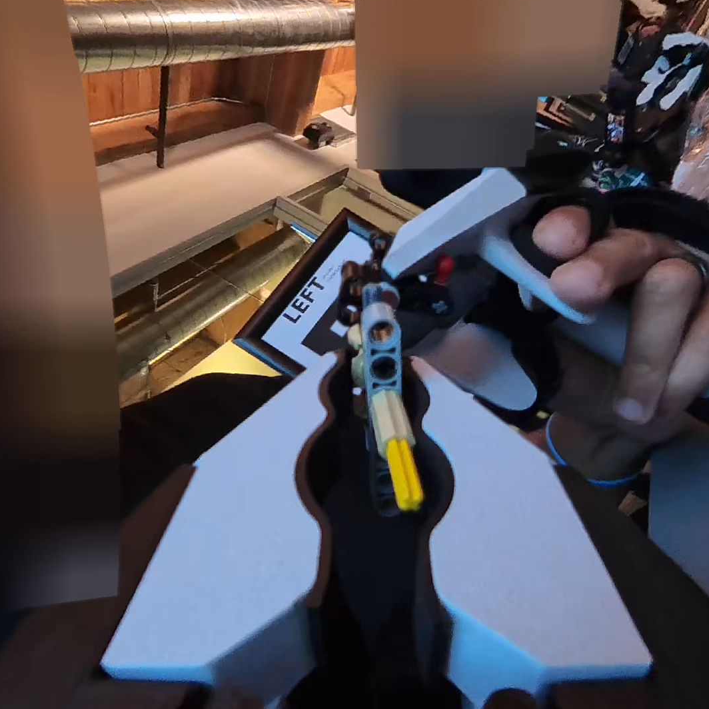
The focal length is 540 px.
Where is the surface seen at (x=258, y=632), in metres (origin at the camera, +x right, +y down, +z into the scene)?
(-0.012, 0.035, 0.064)

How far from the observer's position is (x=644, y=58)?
2.933 ft

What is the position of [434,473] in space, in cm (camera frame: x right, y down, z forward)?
(1.5, 2.3, 9.8)

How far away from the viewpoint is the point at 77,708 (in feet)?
0.186

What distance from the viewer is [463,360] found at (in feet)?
0.661

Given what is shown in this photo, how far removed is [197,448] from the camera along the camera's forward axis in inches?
13.25

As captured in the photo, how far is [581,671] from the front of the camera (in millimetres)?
58

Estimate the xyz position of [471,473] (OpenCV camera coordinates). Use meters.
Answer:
(0.020, 0.022, 0.091)

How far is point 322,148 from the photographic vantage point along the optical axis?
14.594ft

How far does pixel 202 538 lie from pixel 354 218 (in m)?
0.701

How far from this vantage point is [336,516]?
31.8 centimetres

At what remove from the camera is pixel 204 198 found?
3.332 meters

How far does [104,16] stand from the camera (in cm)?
221.2
